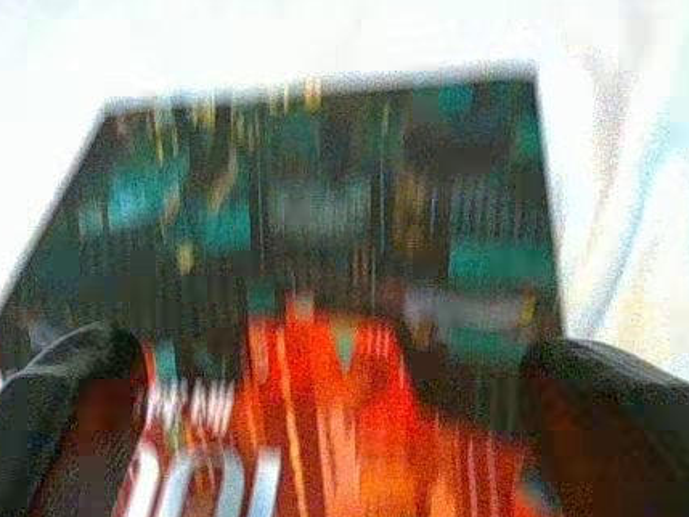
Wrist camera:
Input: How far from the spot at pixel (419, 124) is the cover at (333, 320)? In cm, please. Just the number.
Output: 7.7
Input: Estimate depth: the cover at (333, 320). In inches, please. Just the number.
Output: 6.2
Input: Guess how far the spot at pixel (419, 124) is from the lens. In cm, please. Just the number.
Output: 20.4
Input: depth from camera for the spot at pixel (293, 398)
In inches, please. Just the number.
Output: 5.6
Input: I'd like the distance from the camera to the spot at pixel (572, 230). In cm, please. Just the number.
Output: 16.7
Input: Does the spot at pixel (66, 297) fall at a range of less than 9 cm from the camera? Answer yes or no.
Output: No.
